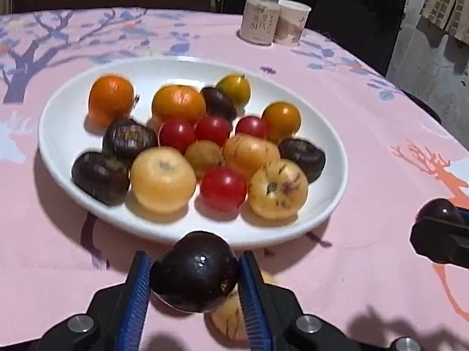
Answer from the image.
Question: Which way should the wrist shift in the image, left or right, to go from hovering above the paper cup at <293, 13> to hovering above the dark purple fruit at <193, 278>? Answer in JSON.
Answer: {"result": "left"}

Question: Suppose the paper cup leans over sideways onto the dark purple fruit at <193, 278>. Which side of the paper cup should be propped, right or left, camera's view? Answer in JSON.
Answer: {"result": "left"}

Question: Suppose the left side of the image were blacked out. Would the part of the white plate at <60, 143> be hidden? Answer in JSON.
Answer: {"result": "yes"}

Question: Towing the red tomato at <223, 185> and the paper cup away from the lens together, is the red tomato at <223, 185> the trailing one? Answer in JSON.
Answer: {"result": "yes"}

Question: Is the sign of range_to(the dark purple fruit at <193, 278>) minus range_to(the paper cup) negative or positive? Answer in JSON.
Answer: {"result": "negative"}

